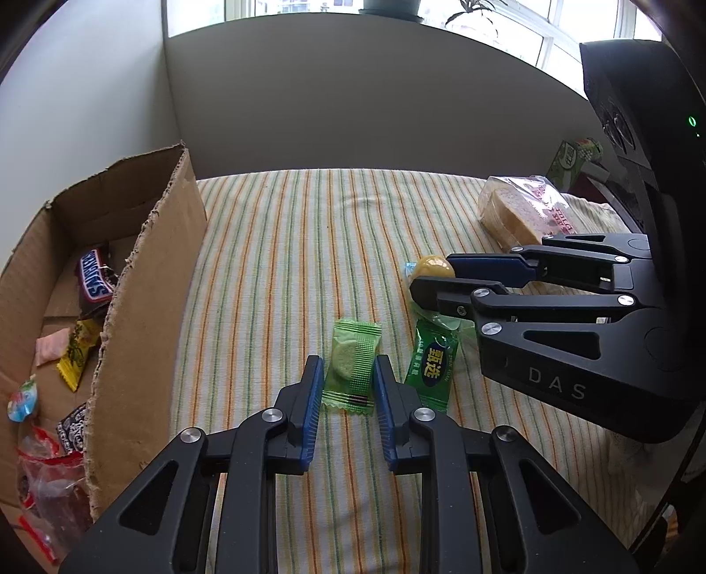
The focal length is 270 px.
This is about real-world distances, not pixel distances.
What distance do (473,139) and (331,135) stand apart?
382 mm

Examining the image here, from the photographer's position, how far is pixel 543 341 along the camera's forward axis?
0.211ft

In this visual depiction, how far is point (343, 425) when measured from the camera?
11.1cm

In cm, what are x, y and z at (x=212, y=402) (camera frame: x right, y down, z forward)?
(-6.4, 5.2, 11.0)

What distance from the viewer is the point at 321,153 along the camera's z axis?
0.606 meters

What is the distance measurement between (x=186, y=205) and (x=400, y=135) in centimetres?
60.8

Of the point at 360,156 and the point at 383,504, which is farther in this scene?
the point at 360,156

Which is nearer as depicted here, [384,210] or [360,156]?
[384,210]

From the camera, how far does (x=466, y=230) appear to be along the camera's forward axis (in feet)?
0.640

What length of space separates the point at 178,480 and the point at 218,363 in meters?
0.081

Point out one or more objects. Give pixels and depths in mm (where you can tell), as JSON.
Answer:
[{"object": "darker green packet", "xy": [433, 369], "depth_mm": 124}, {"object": "cardboard box", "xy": [146, 283], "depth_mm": 86}, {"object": "green carton", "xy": [572, 157]}, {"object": "light green cookie packet", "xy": [353, 367], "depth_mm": 122}]

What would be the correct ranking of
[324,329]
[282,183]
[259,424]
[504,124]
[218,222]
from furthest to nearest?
[504,124]
[282,183]
[218,222]
[324,329]
[259,424]

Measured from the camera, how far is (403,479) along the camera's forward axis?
0.097 m

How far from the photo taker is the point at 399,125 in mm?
560

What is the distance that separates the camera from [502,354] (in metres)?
0.070

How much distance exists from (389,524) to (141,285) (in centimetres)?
14.0

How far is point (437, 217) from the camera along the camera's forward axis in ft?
0.656

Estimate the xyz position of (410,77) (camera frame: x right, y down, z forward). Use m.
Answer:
(0.138, -0.485, 0.457)
